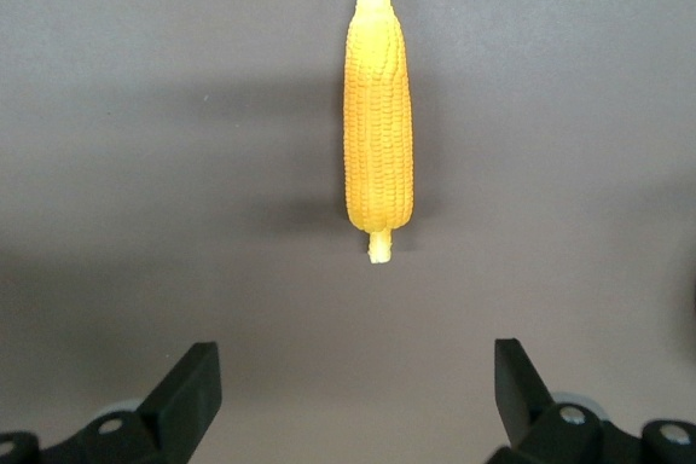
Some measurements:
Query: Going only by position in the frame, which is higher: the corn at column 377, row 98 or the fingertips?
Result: the corn at column 377, row 98
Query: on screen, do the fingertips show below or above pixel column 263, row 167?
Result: below
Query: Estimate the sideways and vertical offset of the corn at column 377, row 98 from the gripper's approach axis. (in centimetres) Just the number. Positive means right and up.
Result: [0.4, 9.4]
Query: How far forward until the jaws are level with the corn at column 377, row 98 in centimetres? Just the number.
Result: 16.7
